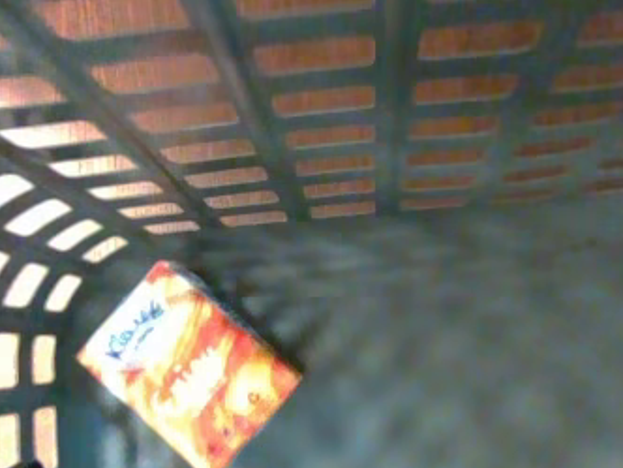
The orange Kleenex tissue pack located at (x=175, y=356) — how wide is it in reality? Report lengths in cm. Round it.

5 centimeters

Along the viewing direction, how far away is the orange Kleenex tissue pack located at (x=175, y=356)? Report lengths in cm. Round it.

24 centimeters

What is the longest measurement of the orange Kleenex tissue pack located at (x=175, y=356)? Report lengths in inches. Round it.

3 inches

